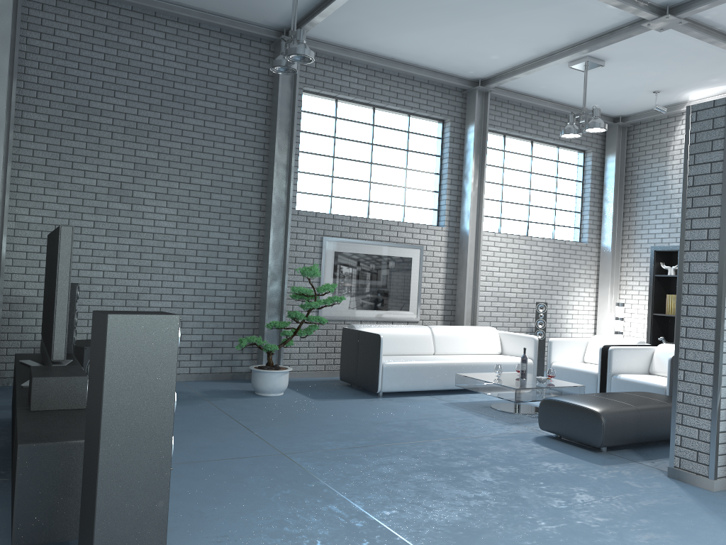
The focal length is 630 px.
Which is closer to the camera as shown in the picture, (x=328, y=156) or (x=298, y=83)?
(x=298, y=83)

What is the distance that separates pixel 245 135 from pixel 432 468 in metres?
4.56

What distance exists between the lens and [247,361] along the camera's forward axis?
7241mm

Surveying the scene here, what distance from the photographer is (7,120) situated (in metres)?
5.86

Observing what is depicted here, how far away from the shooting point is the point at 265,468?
392 centimetres

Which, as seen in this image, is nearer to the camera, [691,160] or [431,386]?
[691,160]

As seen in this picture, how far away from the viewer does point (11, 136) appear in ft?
19.0

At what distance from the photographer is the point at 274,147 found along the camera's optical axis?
7.09 meters

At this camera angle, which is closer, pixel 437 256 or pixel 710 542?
pixel 710 542

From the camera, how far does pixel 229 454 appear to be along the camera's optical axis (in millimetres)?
4173

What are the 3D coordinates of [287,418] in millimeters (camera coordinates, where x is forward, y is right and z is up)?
(5344, -642, -1238)

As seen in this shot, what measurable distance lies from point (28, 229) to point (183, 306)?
5.56 ft

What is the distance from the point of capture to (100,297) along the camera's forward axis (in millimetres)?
6469

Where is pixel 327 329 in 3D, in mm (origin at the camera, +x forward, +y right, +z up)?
(7737, -441, -702)

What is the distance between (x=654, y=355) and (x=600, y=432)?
2.58 meters

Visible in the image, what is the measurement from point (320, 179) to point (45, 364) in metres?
4.55

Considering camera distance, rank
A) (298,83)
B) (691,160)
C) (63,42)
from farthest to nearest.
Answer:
(298,83), (63,42), (691,160)

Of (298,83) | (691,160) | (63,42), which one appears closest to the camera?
(691,160)

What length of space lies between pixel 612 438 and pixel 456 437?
1163 millimetres

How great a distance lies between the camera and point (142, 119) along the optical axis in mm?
6648

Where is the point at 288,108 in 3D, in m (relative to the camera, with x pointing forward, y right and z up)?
(7.22, -0.85, 1.89)

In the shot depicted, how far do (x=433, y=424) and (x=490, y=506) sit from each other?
6.43ft

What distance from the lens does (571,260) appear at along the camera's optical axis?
978 cm
